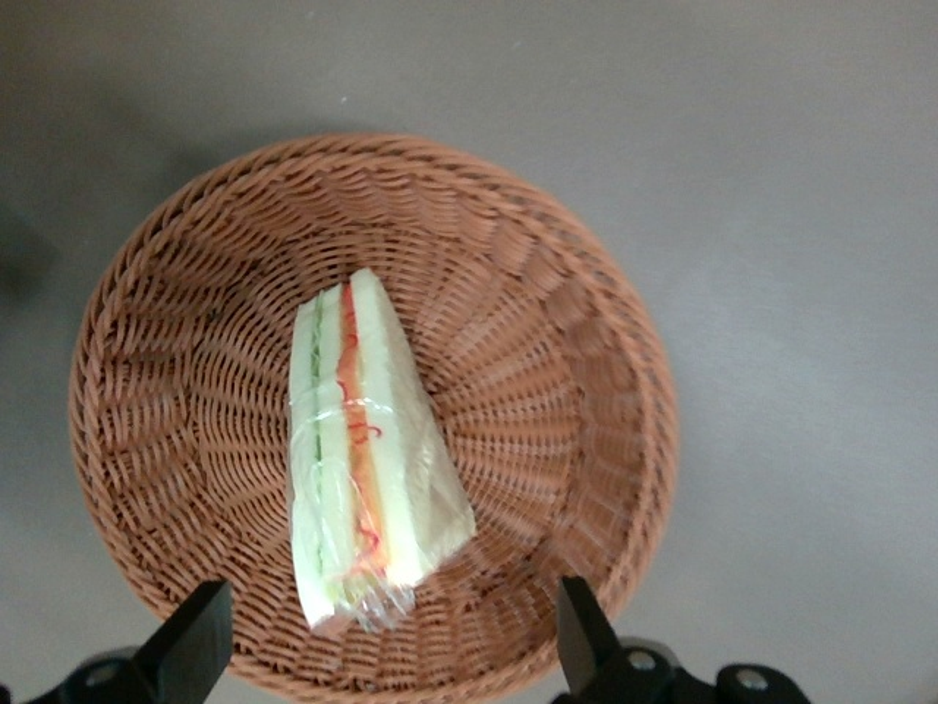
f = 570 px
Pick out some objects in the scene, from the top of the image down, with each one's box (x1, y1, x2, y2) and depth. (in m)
brown wicker basket: [70, 135, 677, 703]; 0.297 m
wrapped sandwich: [289, 270, 475, 628]; 0.213 m

